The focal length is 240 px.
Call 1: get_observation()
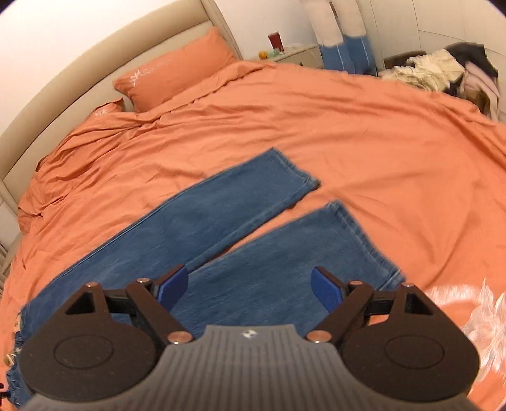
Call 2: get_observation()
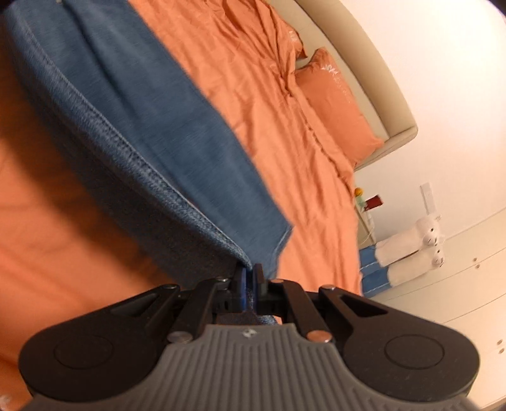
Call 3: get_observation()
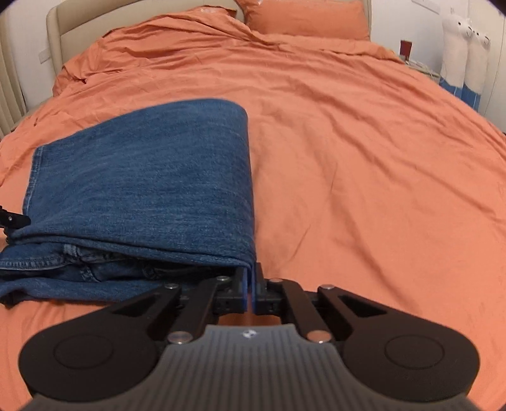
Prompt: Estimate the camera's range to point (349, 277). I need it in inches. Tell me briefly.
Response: The camera depth at point (349, 277) is 6.1 in.

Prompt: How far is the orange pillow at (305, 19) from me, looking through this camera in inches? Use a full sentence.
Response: The orange pillow at (305, 19) appears at a camera distance of 30.6 in.

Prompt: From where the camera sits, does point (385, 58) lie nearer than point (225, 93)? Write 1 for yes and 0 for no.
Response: 0

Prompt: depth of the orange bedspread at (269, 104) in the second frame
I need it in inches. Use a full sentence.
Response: Relative to the camera, the orange bedspread at (269, 104) in the second frame sits at a depth of 26.3 in.

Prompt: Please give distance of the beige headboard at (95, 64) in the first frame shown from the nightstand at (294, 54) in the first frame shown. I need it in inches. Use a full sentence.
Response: The actual distance between the beige headboard at (95, 64) in the first frame shown and the nightstand at (294, 54) in the first frame shown is close to 50.3 in.

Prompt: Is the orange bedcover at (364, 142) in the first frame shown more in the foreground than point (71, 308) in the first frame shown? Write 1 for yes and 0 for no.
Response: 0

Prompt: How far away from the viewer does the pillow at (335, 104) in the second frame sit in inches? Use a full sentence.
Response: Along the camera's viewing axis, the pillow at (335, 104) in the second frame is 43.1 in out.

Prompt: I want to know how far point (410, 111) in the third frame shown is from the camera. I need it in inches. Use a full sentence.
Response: In camera coordinates, point (410, 111) in the third frame shown has a depth of 13.6 in.

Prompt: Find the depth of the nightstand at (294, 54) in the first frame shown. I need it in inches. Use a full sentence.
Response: The camera sees the nightstand at (294, 54) in the first frame shown at a depth of 50.4 in.

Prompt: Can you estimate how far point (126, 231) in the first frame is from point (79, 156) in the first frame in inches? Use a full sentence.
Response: Measured point to point, point (79, 156) in the first frame and point (126, 231) in the first frame are 30.6 in apart.

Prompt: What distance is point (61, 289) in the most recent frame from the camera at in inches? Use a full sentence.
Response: The estimated depth of point (61, 289) in the most recent frame from the camera is 5.0 in.

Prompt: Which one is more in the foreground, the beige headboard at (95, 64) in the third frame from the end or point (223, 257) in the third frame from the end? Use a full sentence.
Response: Measured from the camera, the closer of the beige headboard at (95, 64) in the third frame from the end and point (223, 257) in the third frame from the end is point (223, 257) in the third frame from the end.

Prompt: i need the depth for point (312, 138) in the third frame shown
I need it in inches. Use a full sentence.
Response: The z-distance from the camera to point (312, 138) in the third frame shown is 11.0 in.

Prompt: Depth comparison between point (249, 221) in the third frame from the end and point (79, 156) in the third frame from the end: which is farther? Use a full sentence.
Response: Depth comparison of point (249, 221) in the third frame from the end and point (79, 156) in the third frame from the end: the farther is point (79, 156) in the third frame from the end.

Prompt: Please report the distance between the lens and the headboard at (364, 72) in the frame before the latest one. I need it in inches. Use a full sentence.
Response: The camera depth at the headboard at (364, 72) in the frame before the latest one is 45.1 in.

